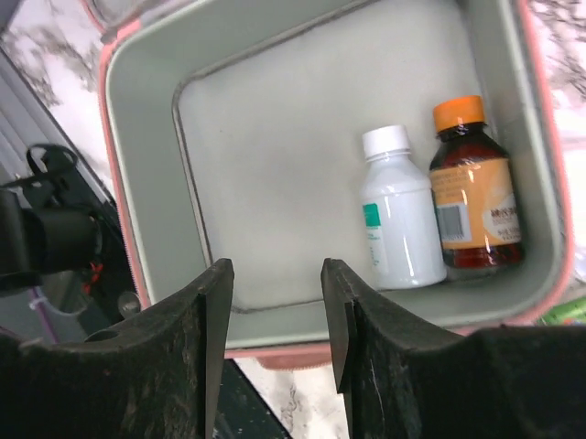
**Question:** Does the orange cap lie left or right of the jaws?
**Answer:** right

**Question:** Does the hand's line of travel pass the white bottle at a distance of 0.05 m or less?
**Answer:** no

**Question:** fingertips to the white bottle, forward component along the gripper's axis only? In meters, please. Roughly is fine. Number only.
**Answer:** 0.07

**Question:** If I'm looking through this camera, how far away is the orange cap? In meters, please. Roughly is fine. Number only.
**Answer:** 0.21

